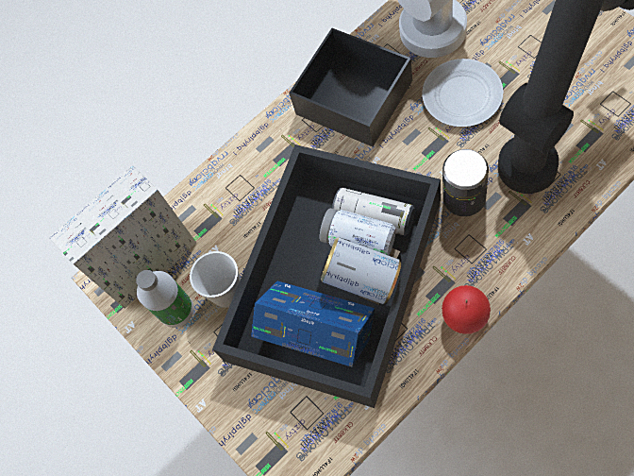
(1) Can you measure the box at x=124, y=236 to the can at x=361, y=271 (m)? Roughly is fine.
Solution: 0.4m
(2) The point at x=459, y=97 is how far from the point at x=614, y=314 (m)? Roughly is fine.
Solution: 0.8m
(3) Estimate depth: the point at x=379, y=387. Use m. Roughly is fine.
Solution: 1.3m
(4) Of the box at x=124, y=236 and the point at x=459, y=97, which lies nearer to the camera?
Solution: The box at x=124, y=236
